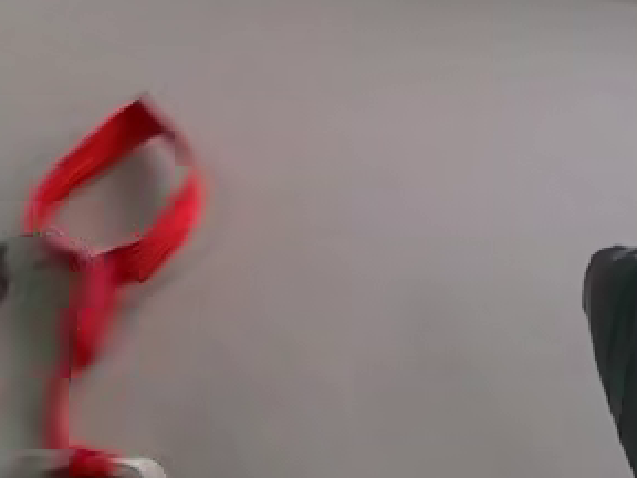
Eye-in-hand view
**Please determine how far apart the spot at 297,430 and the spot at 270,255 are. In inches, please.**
1.5 in

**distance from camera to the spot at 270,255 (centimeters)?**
16.5 cm

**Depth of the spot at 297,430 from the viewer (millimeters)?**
138 mm

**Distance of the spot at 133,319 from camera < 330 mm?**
yes

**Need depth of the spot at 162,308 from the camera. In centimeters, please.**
15.6 cm

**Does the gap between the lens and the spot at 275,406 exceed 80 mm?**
yes

